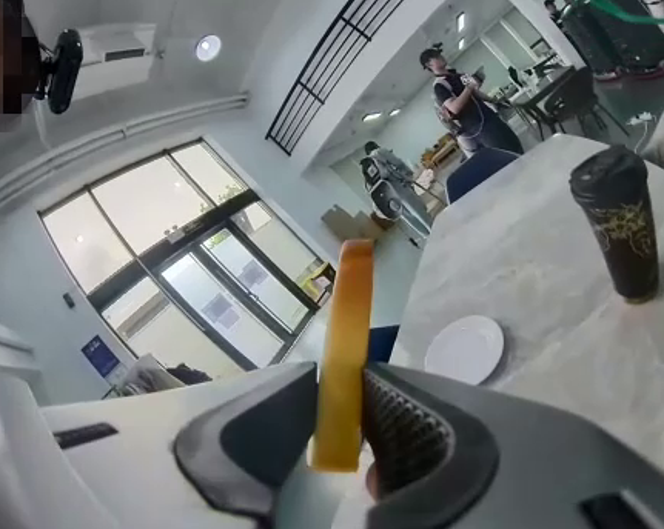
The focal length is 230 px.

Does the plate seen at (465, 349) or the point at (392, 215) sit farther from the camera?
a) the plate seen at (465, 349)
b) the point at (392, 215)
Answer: b)
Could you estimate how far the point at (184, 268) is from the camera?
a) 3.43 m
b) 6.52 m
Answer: a)
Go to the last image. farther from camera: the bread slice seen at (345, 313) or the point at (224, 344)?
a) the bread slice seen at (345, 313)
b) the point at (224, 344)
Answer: b)
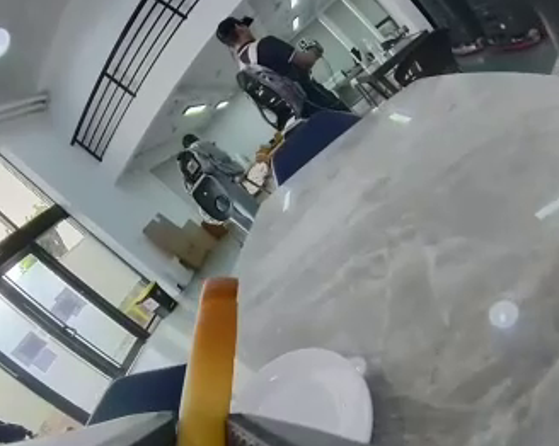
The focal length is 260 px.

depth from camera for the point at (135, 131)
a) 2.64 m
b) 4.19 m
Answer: b)
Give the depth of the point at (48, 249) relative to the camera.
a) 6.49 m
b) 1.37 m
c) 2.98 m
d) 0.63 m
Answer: c)
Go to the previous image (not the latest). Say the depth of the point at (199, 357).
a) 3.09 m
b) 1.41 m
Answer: a)
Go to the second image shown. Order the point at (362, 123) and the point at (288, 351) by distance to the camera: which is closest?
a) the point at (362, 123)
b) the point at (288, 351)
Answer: b)
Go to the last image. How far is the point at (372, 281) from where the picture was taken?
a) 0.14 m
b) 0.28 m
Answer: b)
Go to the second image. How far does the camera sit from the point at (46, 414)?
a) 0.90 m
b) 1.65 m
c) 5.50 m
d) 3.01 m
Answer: b)
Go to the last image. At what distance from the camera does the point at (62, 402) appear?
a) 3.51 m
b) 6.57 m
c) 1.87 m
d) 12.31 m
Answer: c)
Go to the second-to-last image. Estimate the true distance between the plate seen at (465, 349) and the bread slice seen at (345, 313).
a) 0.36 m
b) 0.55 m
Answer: a)
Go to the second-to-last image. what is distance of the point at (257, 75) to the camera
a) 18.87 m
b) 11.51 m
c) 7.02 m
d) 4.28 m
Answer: d)
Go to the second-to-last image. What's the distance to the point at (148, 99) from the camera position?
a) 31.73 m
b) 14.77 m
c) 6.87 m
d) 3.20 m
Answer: d)
